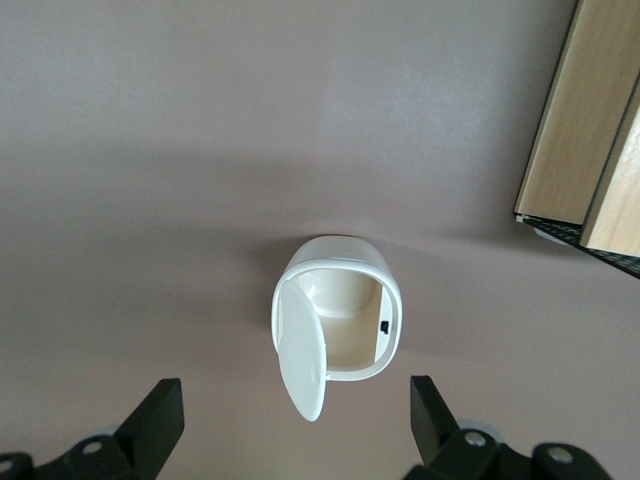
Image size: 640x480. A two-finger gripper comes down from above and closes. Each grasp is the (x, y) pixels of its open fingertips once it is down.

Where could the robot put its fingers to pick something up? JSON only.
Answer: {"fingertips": [[276, 374], [347, 399]]}

